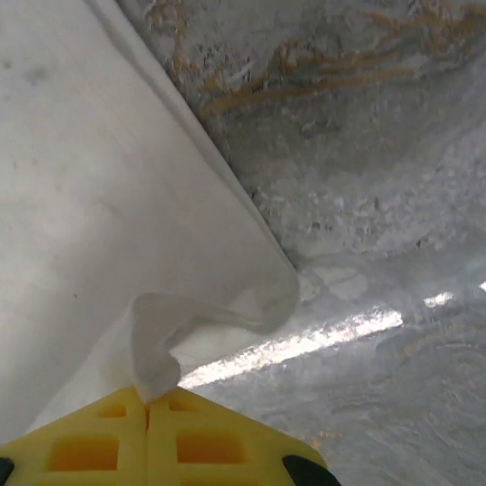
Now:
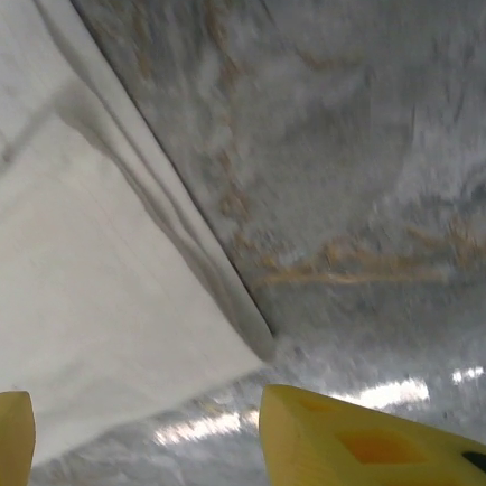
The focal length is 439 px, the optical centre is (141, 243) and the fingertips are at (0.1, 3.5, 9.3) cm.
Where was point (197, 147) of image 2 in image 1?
out of view
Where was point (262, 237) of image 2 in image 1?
[204, 54]
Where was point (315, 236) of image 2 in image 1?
[265, 42]
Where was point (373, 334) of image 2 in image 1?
[337, 157]
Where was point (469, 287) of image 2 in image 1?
[444, 76]
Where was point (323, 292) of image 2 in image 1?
[278, 114]
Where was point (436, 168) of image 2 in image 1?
out of view
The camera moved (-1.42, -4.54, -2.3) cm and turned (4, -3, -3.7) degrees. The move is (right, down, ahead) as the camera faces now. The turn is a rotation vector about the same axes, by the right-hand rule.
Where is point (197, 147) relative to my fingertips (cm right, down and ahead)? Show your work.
Same point in image 1: out of view, so can't triangulate
Depth by eye ≈ 16.0 cm
Right of the camera = (x − centre x) × depth / focal length = (197 − 141) × 16.0 / 439 = 2.0 cm
Down from the camera = (y − centre y) × depth / focal length = (147 − 243) × 16.0 / 439 = -3.5 cm
Offset = (right, down, depth) − fingertips = (2.0, -3.5, 16.0) − (0.1, 3.5, 9.3) = (1.9, -7.0, 6.7) cm
Would the fingertips close on that exact spot? no
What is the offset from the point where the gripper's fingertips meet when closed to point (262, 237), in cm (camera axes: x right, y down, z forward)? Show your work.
Same point in image 1: (204, 54)
Lens distortion: small
With the camera's turn undone = (204, 54) rotated by (-4, 3, 3.7) degrees = (237, 93)
Shift in y = 93 − 237 = -144 px
Pixels from centre = 93 − 243 = -150 px
Depth = (focal length × move down − pixels from centre × move ahead) / shift = (439 × (-4.54) − (-150) × (-2.3)) / (-144) = (-1993.06 − 345) / (-144) = -2338.06 / (-144) = 16.2 cm
Right of the camera = (x − centre x) × depth / focal length = (262 − 141) × 16.2 / 439 = 4.5 cm
Down from the camera = (y − centre y) × depth / focal length = (237 − 243) × 16.2 / 439 = -0.2 cm
Offset = (right, down, depth) − fingertips = (4.5, -0.2, 16.2) − (0.1, 3.5, 9.3) = (4.4, -3.7, 6.9) cm
Would the fingertips close on that exact spot? no
